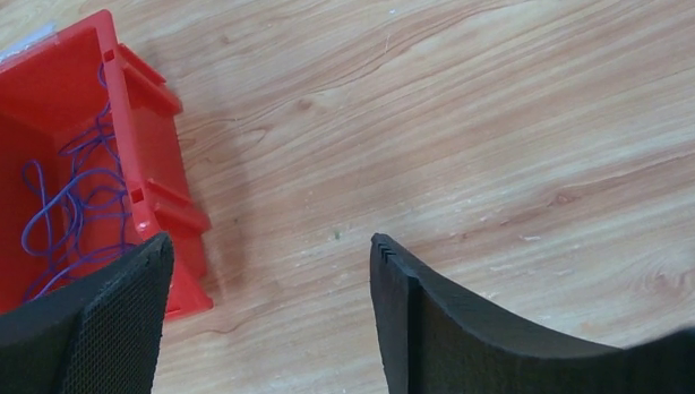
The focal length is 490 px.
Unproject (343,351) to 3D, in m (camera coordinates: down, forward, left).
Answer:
(0.086, 0.275, 0.003)

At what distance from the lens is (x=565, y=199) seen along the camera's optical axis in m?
0.272

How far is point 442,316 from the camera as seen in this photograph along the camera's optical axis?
0.086 meters

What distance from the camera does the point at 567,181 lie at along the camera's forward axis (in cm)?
27.3

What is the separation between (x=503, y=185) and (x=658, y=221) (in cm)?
7.4

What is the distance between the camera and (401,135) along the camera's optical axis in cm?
29.8

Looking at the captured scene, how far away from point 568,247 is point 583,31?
0.125 metres

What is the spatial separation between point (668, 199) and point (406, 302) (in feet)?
0.710

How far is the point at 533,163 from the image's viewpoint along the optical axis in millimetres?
279

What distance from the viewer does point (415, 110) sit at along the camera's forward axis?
299mm

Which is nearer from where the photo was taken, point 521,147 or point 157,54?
point 521,147

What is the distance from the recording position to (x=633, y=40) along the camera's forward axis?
284mm

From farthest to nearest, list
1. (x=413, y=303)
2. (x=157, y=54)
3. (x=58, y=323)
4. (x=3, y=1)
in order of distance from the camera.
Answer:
1. (x=3, y=1)
2. (x=157, y=54)
3. (x=413, y=303)
4. (x=58, y=323)

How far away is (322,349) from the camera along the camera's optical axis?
27.7cm

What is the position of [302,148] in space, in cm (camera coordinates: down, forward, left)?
(-3.1, 30.8, 2.9)

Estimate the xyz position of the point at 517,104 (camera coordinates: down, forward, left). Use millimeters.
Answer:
(-53, 288, -96)

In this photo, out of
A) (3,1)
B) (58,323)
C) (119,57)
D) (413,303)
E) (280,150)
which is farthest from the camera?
(3,1)

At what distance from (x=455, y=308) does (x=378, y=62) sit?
0.245m

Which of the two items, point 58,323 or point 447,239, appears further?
point 447,239

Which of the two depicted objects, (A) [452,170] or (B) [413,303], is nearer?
(B) [413,303]

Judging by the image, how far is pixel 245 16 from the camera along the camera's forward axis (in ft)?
1.121

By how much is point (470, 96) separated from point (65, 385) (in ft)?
0.872

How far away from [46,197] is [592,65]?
0.357 meters
